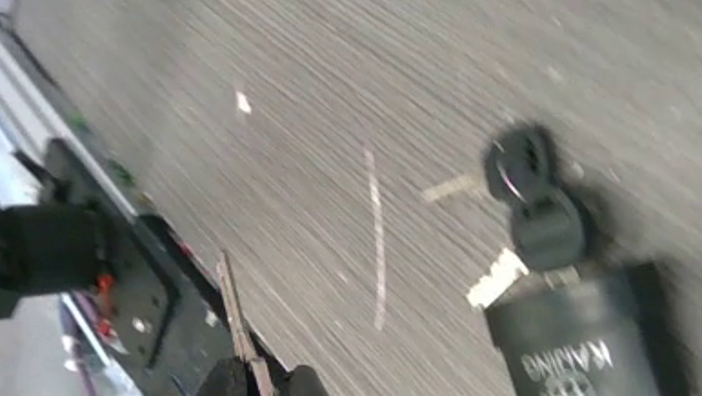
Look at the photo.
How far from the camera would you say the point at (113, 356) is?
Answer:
0.532 m
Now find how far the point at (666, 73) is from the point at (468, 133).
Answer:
0.078 m
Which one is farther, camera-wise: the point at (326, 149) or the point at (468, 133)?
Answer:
The point at (326, 149)
